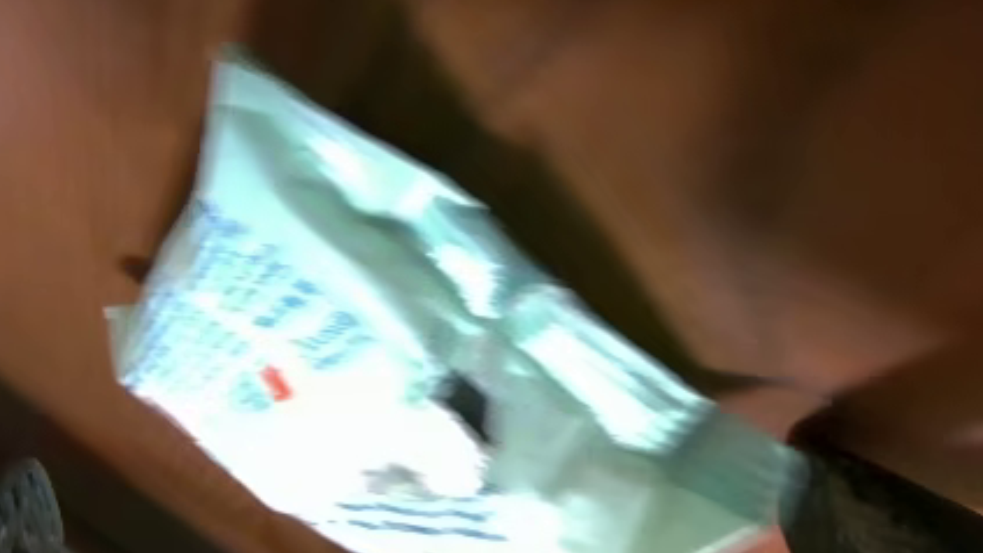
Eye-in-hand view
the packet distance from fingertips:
2.0 cm
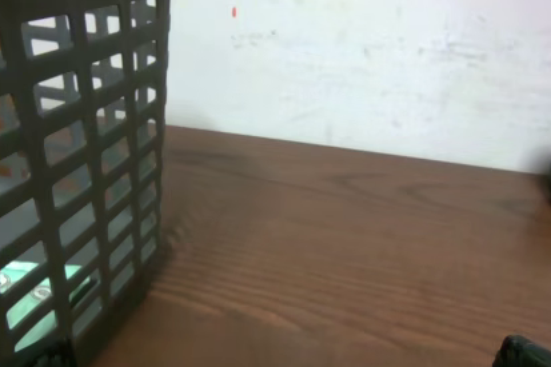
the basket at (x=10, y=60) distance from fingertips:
13.2 cm
